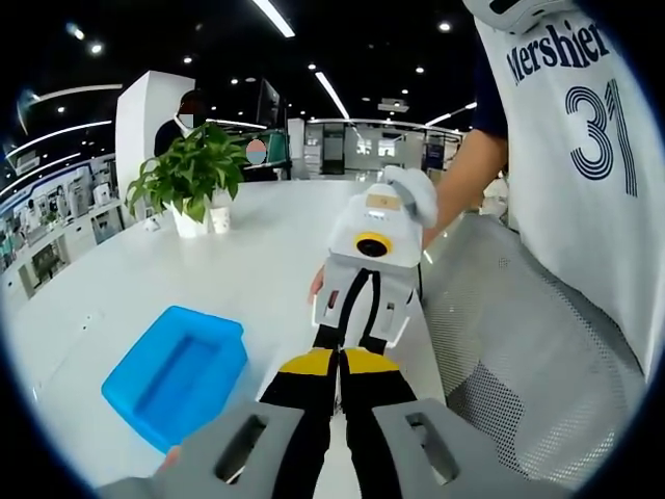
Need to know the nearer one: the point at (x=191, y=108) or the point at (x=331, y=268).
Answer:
The point at (x=331, y=268).
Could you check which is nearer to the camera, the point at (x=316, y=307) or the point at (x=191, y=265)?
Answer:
The point at (x=316, y=307).
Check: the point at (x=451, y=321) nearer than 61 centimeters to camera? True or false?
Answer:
True.
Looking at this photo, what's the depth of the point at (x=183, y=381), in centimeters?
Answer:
17.7 centimeters.
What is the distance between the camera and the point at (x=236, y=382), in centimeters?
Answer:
19.7 centimeters.
